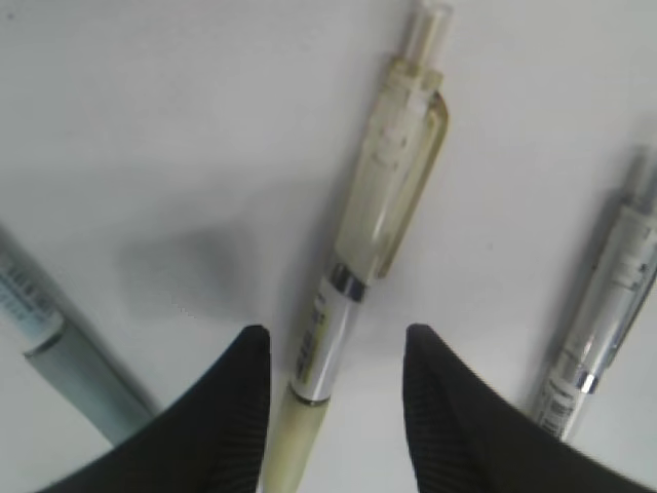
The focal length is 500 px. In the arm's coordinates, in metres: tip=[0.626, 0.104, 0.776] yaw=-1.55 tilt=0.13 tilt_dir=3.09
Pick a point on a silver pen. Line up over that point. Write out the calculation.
Silver pen: pixel (601, 319)
Where the gripper would land: (338, 354)
Gap right in the picture ≈ 0.062 m
Gap up in the picture ≈ 0.009 m
Picture right, in the arm's axes = (cos(yaw), sin(yaw)) = (cos(-1.55), sin(-1.55)) = (0.021, -1.000)
Picture up, in the arm's axes = (-sin(yaw), cos(yaw)) = (1.000, 0.021)
Move = gap right * picture right + gap up * picture up = 0.062 * (0.021, -1.000) + 0.009 * (1.000, 0.021) = (0.010, -0.062) m
New position = tip + move = (0.626, 0.104) + (0.010, -0.062) = (0.636, 0.042) m
Length of the move = sqrt(0.010^2 + (-0.062)^2) = 0.063 m
Lined up before moving (within 0.02 m)? 0.063 >= 0.02, so no
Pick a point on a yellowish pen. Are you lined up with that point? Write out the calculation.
Yellowish pen: pixel (359, 278)
Where the gripper would land: (338, 354)
Gap right in the picture ≈ 0.004 m
Gap up in the picture ≈ 0.023 m
Picture right, in the arm's axes = (cos(yaw), sin(yaw)) = (cos(-1.55), sin(-1.55)) = (0.021, -1.000)
Picture up, in the arm's axes = (-sin(yaw), cos(yaw)) = (1.000, 0.021)
Move = gap right * picture right + gap up * picture up = 0.004 * (0.021, -1.000) + 0.023 * (1.000, 0.021) = (0.023, -0.004) m
New position = tip + move = (0.626, 0.104) + (0.023, -0.004) = (0.649, 0.100) m
Length of the move = sqrt(0.023^2 + (-0.004)^2) = 0.023 m
Lined up (within 0.02 m)? 0.023 >= 0.02, so no
